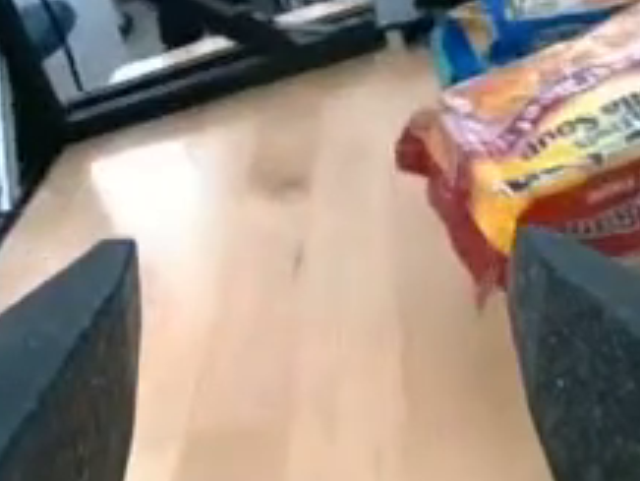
### Give the 3D distance separating the spot at (263, 390) and the spot at (505, 19). Measure in inches. Digits only.
7.8

### Please tell me the depth of the spot at (263, 390) as seen from the camera. Measure in inches. Digits only.
16.5

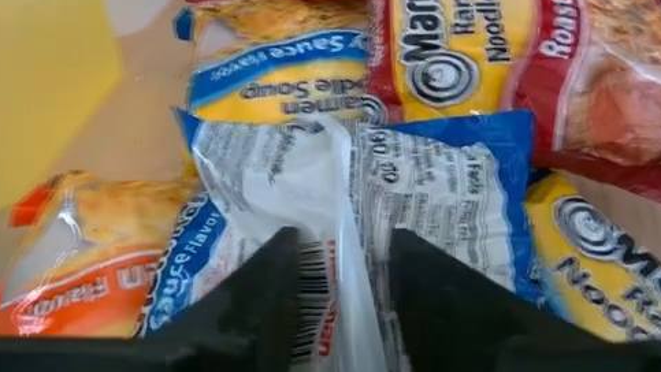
### Give the 3D distance separating the spot at (273, 2) and the spot at (186, 274). Measure in inches. Digits only.
6.1

### Please tell me the depth of the spot at (186, 274) as seen from the camera. Measure in inches. Digits only.
4.6

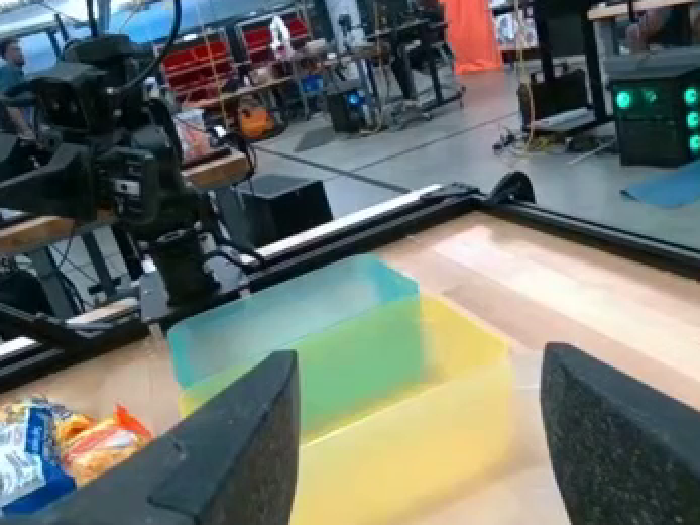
### Give the 3D distance separating the spot at (487, 245) and the spot at (174, 247). Measure in inches. Digits only.
13.7

### Please tell me the depth of the spot at (325, 378) as seen from the camera. Measure in inches. Digits only.
17.6

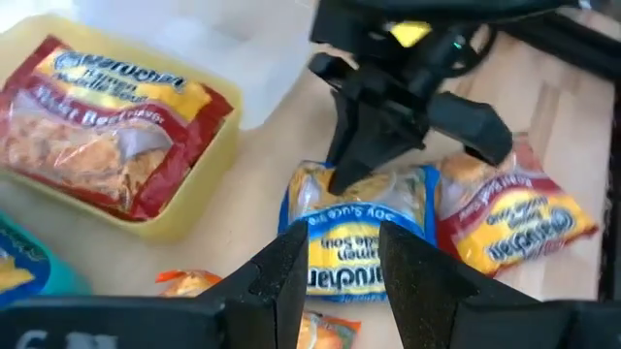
### Give the 3D distance separating the spot at (241, 231) and the spot at (8, 114). Measure in inches. Digits only.
6.9

### Please tell me the depth of the spot at (161, 295) as seen from the camera. Measure in inches. Digits only.
9.0

